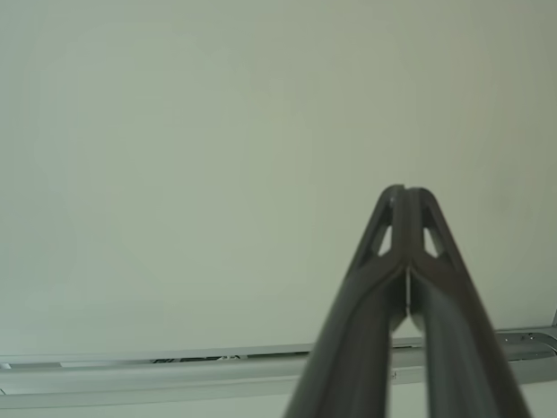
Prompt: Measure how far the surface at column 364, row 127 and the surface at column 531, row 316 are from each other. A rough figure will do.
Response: about 56 centimeters

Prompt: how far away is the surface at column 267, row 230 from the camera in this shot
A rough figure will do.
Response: about 79 centimeters

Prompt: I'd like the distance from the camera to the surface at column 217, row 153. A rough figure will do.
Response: about 72 centimeters

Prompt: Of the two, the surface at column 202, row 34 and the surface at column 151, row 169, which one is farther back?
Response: the surface at column 151, row 169

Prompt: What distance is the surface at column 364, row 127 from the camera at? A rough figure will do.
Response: about 67 centimeters

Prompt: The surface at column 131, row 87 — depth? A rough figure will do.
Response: about 67 centimeters

